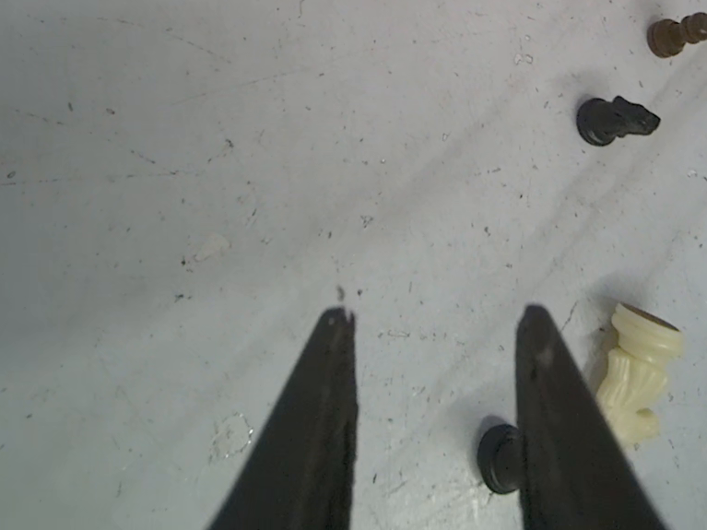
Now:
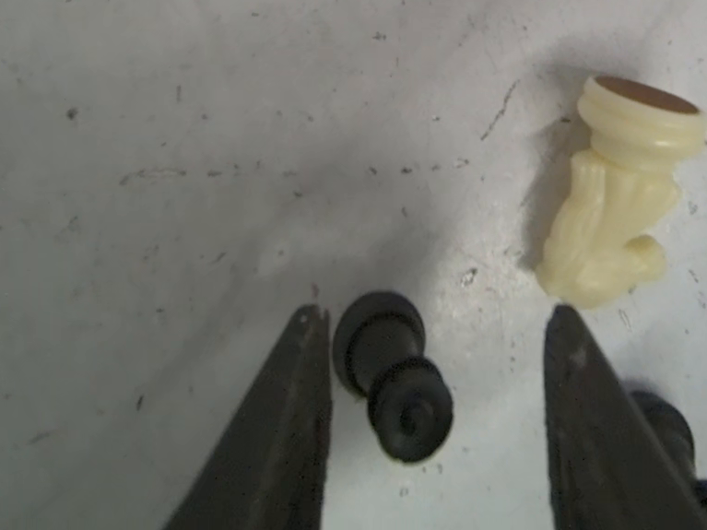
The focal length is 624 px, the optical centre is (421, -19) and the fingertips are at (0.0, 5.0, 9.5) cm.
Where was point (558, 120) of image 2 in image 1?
[598, 329]
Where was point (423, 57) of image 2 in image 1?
[530, 280]
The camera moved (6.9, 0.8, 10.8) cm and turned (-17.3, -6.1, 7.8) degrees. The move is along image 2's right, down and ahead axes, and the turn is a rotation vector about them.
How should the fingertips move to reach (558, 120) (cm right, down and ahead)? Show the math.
In image 1: (598, 329)
Lens distortion: small
With the camera's turn undone = (598, 329) rotated by (17.3, 6.1, -7.8) degrees = (680, 92)
Disparity in x = 680 - 558 = 122 px
Pixels from centre = 680 - 421 = 259 px
Depth = (focal length × move right - pixels from centre × move ahead) / disparity = (624 × 6.9 - 259 × 10.8) / 122 = (4305.6 - 2797.2) / 122 = 1508.4 / 122 = 12.4 cm
Right of the camera ≈ 2.7 cm
Down from the camera ≈ 2.6 cm
From the fingertips = (right, down, depth) - fingertips = (2.7, 2.6, 12.4) - (0.0, 5.0, 9.5) = (2.7, -2.4, 2.9) cm
Is that point where the fingertips would close? no
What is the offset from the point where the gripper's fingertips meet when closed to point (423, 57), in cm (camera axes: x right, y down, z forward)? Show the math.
In image 1: (530, 280)
Lens distortion: small
With the camera's turn undone = (530, 280) rotated by (17.3, 6.1, -7.8) degrees = (613, 57)
Disparity in x = 613 - 423 = 190 px
Pixels from centre = 613 - 421 = 192 px
Depth = (focal length × move right - pixels from centre × move ahead) / disparity = (624 × 6.9 - 192 × 10.8) / 190 = (4305.6 - 2073.6) / 190 = 2232 / 190 = 11.7 cm
Right of the camera = (x - centre x) × depth / focal length = (423 - 421) × 11.7 / 624 = 0.0 cm
Down from the camera = (y - centre y) × depth / focal length = (57 - (-19)) × 11.7 / 624 = 1.4 cm
From the fingertips = (right, down, depth) - fingertips = (0.0, 1.4, 11.7) - (0.0, 5.0, 9.5) = (0.0, -3.6, 2.2) cm
Is that point where the fingertips would close? no
